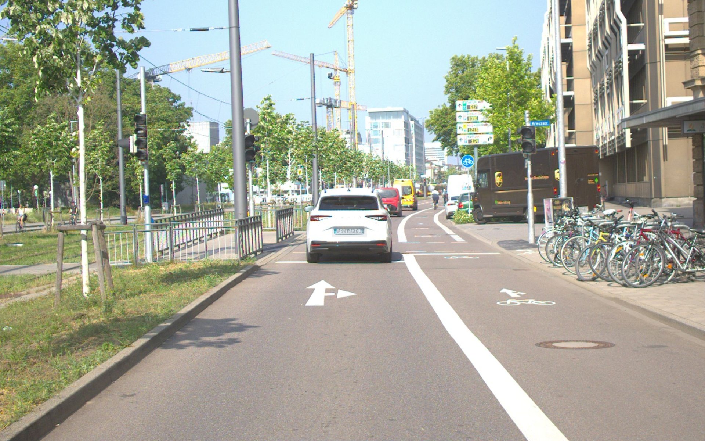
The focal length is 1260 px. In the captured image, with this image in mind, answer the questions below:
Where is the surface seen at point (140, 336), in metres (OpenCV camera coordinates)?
(-2.04, 1.17, 12.28)

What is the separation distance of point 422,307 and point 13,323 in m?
5.23

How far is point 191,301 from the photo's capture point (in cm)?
1641

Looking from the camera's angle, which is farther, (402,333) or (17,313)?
(17,313)

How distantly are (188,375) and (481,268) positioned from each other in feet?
47.4

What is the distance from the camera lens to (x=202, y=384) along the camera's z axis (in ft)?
32.9

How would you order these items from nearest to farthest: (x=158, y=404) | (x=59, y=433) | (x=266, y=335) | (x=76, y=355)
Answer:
(x=59, y=433) → (x=158, y=404) → (x=76, y=355) → (x=266, y=335)

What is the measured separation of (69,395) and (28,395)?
2.04ft

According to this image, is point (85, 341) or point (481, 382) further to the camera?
point (85, 341)

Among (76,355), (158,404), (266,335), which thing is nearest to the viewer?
(158,404)

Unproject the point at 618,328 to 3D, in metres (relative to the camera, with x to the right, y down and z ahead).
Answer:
(2.96, 1.23, 13.90)

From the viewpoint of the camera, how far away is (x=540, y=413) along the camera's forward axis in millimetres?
8761

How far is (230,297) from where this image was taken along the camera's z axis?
1832cm

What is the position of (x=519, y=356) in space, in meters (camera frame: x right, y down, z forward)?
(1.57, 1.29, 11.70)

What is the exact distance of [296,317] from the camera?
50.4 feet

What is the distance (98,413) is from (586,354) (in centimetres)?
505

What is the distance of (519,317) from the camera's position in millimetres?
15209

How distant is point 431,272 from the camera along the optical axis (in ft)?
77.0

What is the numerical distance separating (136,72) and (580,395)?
405 inches

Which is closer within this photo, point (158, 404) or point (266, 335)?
point (158, 404)

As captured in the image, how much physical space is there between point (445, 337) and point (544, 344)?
1078mm

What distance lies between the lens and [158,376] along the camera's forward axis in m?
10.5

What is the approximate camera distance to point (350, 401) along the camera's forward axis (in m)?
9.22
